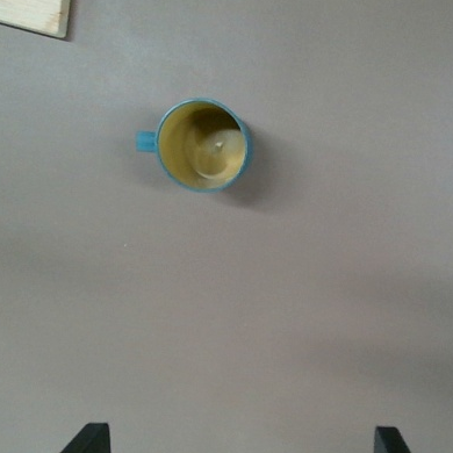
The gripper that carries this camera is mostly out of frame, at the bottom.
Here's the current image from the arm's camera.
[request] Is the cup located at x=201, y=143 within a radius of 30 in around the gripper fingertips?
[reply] yes
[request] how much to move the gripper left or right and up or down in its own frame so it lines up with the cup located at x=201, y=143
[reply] 2.6 in left, then 6.3 in up
